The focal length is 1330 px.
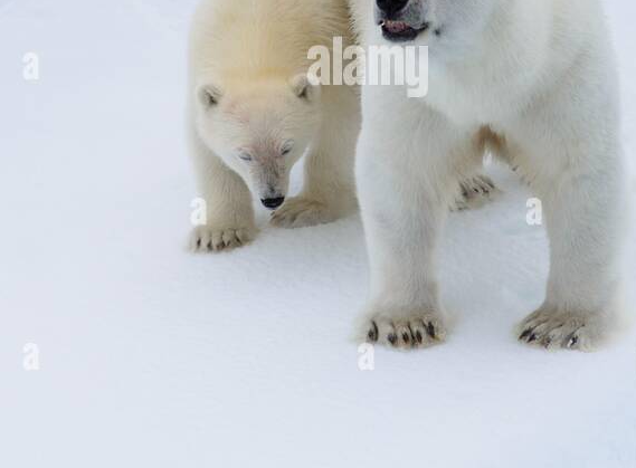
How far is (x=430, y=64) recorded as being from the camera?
339 centimetres

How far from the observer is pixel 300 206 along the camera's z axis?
16.1 ft

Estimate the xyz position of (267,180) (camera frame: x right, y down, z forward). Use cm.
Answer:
(-16, -17, 428)

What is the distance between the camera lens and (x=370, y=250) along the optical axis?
12.8ft

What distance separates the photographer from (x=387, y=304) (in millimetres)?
3934

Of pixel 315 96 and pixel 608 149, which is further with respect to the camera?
pixel 315 96

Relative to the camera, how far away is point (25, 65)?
6421 mm

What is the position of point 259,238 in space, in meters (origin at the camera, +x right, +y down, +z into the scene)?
(-0.21, 0.02, 4.83)

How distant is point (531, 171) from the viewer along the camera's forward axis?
3762mm

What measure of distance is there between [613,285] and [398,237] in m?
0.64

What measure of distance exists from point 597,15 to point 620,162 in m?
0.42

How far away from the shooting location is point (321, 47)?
4589 mm

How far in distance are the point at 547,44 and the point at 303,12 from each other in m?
1.32

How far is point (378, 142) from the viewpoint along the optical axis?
371 cm

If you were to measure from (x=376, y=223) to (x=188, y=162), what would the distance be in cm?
192

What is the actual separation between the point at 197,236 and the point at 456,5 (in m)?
1.87

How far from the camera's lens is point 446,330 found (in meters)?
3.97

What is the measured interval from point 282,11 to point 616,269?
1507 mm

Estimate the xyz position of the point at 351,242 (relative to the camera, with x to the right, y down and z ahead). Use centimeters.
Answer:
(12, 3, 469)

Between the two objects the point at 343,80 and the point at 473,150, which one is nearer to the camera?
the point at 473,150
